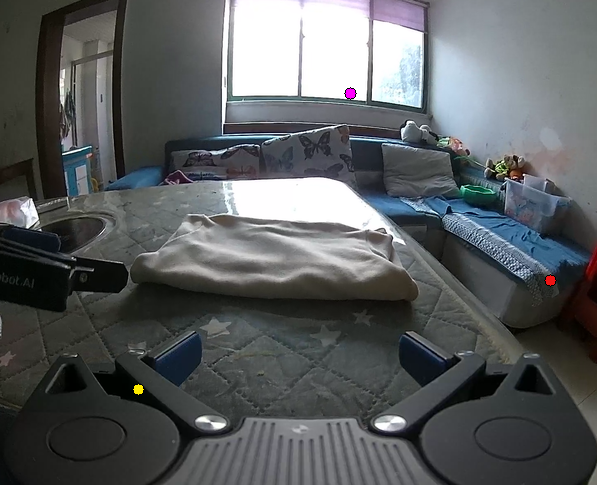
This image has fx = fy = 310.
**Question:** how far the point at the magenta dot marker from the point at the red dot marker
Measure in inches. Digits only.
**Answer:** 99.5

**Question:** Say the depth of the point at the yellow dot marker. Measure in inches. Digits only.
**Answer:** 2.6

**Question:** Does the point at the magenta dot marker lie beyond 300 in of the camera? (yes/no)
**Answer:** no

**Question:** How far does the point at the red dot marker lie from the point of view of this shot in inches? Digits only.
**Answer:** 38.7

